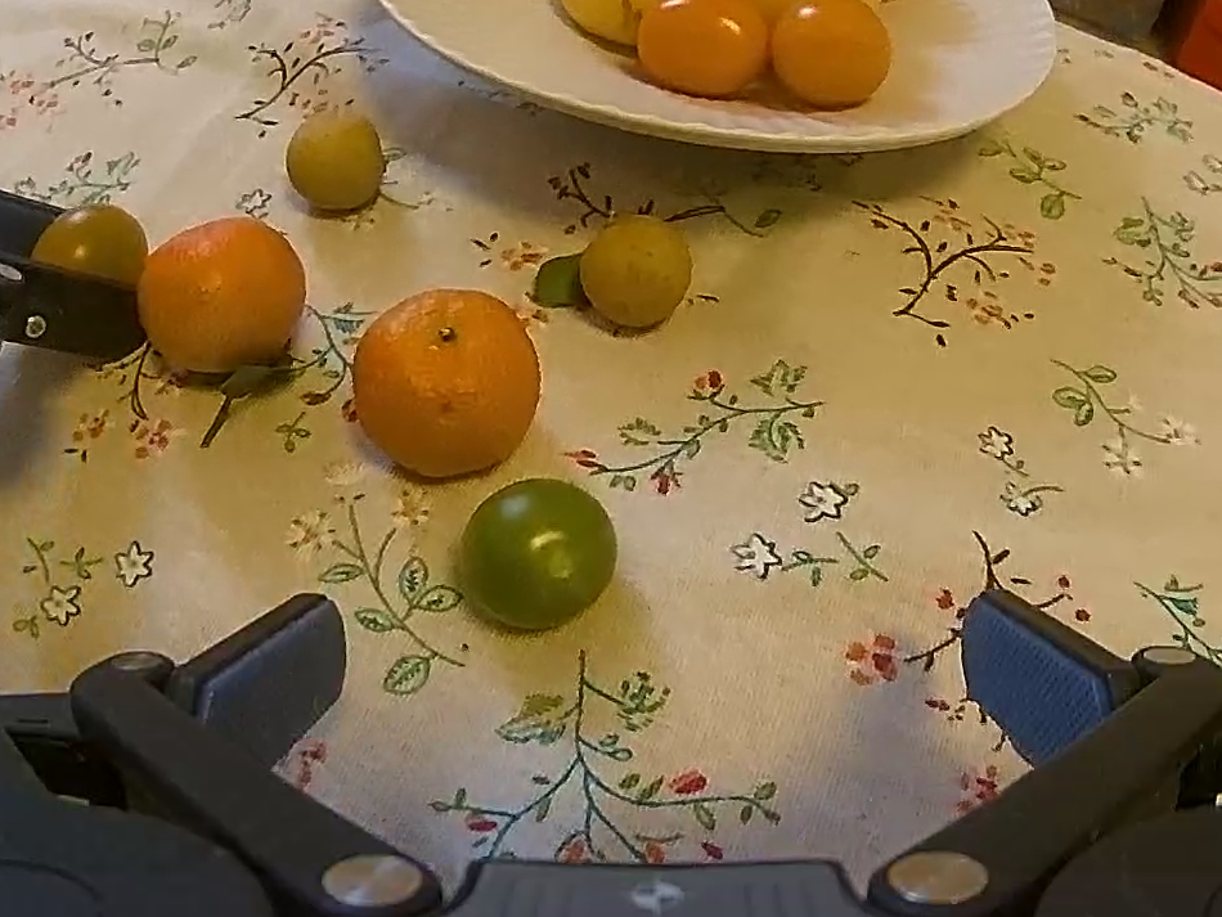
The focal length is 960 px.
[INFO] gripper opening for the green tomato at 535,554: 0.029 meters
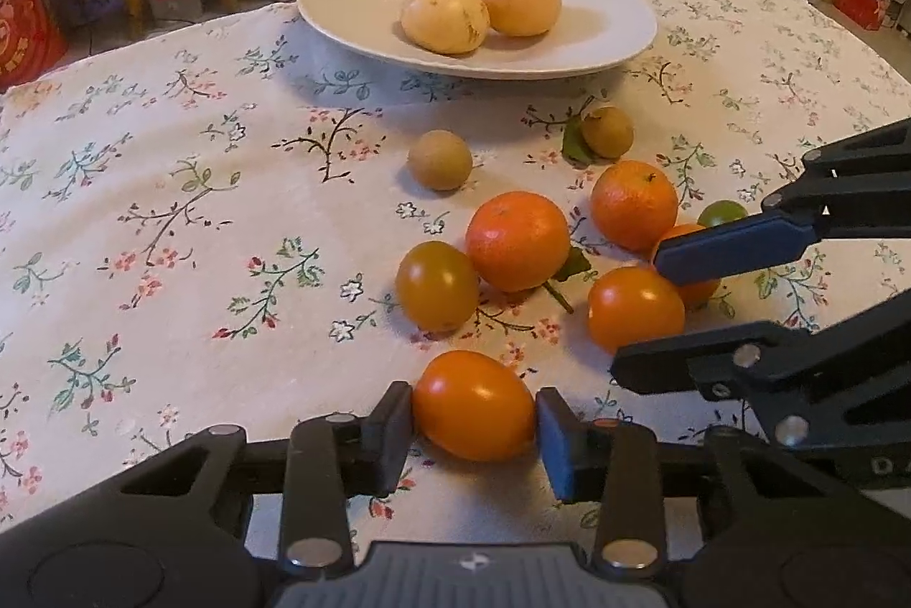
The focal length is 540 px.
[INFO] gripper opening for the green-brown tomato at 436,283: 0.029 meters
